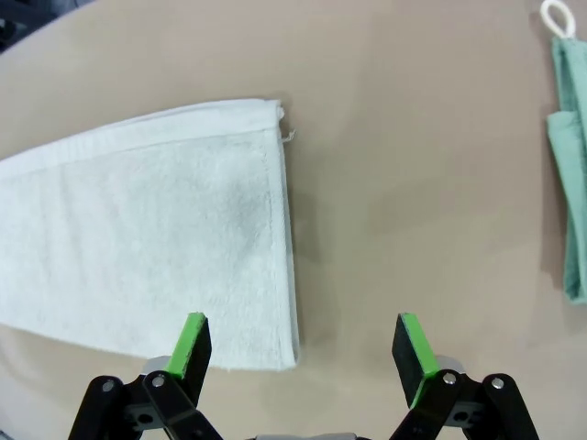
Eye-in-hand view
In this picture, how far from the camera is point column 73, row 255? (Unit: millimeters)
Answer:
About 228mm
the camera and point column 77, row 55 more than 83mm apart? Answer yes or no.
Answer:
Yes
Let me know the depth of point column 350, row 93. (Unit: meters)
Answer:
About 0.172m
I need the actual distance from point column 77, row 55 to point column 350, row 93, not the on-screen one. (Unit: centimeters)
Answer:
About 20.5cm
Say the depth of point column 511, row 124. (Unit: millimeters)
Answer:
About 160mm
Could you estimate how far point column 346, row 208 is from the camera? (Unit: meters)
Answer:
About 0.188m
